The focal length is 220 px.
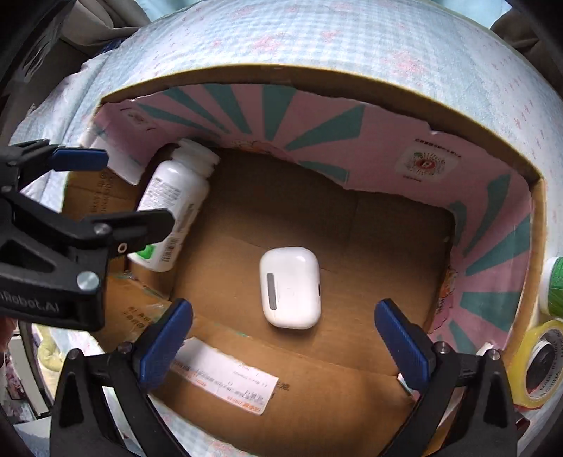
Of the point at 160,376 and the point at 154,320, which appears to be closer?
the point at 160,376

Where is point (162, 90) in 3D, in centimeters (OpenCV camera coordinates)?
(-7.5, -9.3, 9.6)

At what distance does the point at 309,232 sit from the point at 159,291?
6.06 inches

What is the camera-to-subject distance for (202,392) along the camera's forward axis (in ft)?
0.288

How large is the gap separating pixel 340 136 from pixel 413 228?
90 millimetres

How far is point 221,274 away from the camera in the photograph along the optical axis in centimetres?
17.1

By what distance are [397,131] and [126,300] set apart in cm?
21.6

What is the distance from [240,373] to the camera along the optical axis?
11.1cm

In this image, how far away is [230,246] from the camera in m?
0.171

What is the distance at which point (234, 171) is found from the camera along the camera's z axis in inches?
6.76

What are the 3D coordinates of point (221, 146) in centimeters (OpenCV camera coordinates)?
(-5.1, -7.9, 16.5)

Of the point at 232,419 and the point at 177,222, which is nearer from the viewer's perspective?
the point at 232,419

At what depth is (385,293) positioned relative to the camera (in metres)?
0.140

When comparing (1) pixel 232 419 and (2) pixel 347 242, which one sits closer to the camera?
(1) pixel 232 419

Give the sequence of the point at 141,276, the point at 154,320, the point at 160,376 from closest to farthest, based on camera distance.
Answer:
the point at 160,376
the point at 154,320
the point at 141,276

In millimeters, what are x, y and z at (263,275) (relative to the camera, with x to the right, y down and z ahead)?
(-12, 24, 143)

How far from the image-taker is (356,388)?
0.112 metres

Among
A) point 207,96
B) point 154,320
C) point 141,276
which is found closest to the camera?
point 207,96

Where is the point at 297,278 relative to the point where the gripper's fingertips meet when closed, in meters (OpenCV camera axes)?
(0.009, -0.012, 0.007)

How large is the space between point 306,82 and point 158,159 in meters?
0.188

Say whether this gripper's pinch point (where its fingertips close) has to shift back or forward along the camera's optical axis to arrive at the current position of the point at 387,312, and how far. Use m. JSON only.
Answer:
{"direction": "back", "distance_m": 0.036}

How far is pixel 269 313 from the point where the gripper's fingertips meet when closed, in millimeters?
19

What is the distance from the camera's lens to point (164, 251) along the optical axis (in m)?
0.148

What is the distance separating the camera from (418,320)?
13.2cm

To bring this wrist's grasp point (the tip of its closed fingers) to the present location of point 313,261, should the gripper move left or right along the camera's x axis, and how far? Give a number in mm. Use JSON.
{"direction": "right", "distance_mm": 20}

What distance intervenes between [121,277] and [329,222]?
21.0 centimetres

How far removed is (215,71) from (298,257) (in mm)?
118
